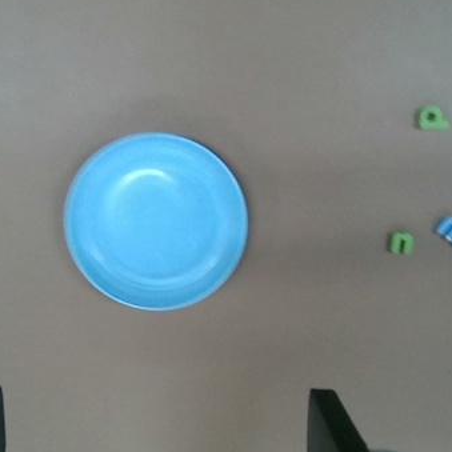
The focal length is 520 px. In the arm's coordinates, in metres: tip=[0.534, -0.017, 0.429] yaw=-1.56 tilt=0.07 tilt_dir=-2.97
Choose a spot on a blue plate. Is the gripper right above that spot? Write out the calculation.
Blue plate: pixel (155, 204)
Where the gripper would land: (175, 218)
Offset right in the picture ≈ -0.022 m
Offset up in the picture ≈ 0.016 m
Picture right, in the arm's axes = (cos(yaw), sin(yaw)) = (cos(-1.56), sin(-1.56)) = (0.011, -1.000)
Picture up, in the arm's axes = (-sin(yaw), cos(yaw)) = (1.000, 0.011)
Move = offset right × picture right + offset up × picture up = -0.022 × (0.011, -1.000) + 0.016 × (1.000, 0.011) = (0.016, 0.022) m
Goal = tip + move = (0.534, -0.017) + (0.016, 0.022) = (0.550, 0.005) m
Length of the move = √(0.016² + 0.022²) = 0.027 m
Lined up (within 0.02 m)? 0.027 ≥ 0.02, so no
